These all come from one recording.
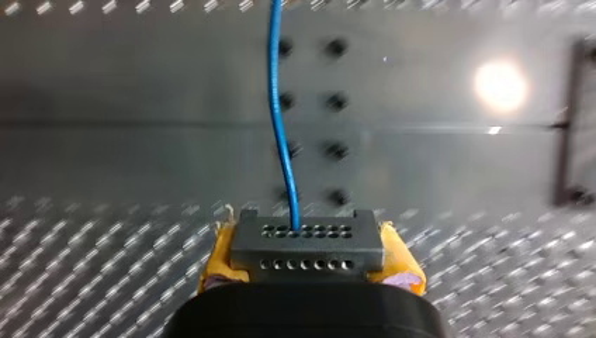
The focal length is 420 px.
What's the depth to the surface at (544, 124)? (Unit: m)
0.241 metres
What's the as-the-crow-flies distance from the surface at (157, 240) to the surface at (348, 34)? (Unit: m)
0.178 metres
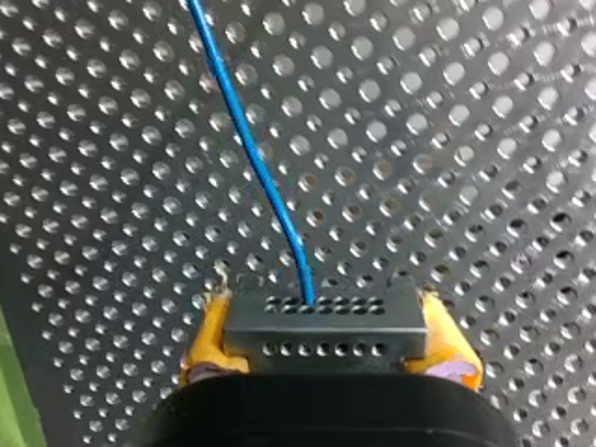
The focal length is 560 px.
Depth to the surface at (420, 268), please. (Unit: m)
0.295 metres
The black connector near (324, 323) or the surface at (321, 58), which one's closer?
The black connector near (324, 323)
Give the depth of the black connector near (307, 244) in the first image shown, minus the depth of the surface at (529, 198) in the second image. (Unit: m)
-0.158 metres
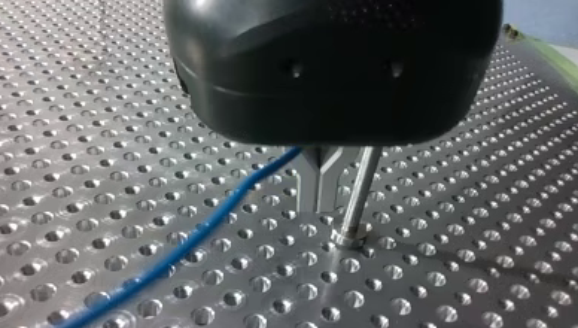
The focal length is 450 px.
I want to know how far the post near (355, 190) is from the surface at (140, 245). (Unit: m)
0.099 metres
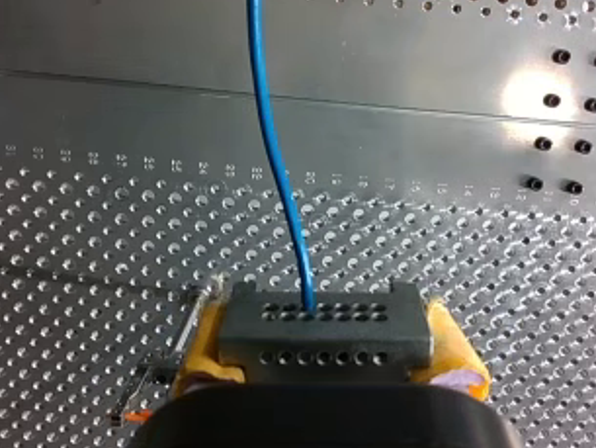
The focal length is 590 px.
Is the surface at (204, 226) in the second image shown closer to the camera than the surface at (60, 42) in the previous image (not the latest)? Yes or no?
Yes
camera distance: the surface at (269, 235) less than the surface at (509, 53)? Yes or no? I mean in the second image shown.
No
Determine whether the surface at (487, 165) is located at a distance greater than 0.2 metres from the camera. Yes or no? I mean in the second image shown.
Yes
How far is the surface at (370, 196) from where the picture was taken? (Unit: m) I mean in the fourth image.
0.444 metres
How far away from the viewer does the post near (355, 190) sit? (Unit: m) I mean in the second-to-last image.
0.206 metres
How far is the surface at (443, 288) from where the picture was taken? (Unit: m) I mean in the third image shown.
0.204 metres
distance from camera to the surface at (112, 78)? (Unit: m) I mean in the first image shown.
0.255 metres
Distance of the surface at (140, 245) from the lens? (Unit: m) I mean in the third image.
0.197 metres
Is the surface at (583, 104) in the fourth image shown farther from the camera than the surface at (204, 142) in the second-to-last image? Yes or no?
Yes
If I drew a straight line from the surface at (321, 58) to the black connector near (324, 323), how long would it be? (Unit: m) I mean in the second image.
0.193 metres
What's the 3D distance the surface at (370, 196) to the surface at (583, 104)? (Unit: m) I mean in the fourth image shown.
0.165 metres
